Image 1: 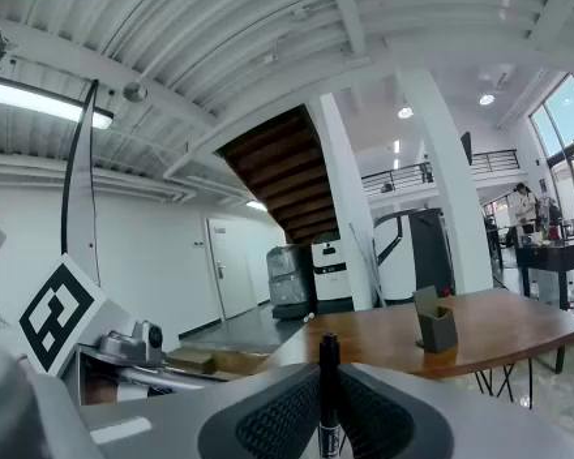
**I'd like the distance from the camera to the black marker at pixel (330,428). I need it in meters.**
about 0.08 m

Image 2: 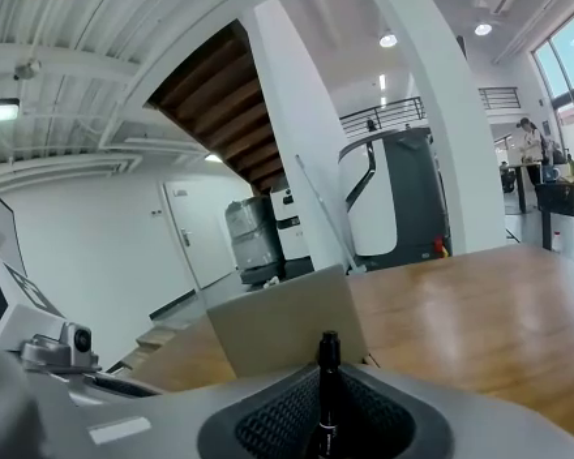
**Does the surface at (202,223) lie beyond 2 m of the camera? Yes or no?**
yes

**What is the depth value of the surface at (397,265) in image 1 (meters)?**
about 1.49 m

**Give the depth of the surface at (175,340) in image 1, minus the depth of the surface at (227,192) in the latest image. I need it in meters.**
-1.68 m

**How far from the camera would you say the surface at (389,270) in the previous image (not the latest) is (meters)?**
about 1.55 m

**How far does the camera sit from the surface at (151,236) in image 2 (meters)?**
about 2.82 m

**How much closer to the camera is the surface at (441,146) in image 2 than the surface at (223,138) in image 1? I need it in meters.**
1.50 m

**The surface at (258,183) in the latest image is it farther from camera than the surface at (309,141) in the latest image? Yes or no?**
yes

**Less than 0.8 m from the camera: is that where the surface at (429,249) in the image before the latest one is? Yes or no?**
no

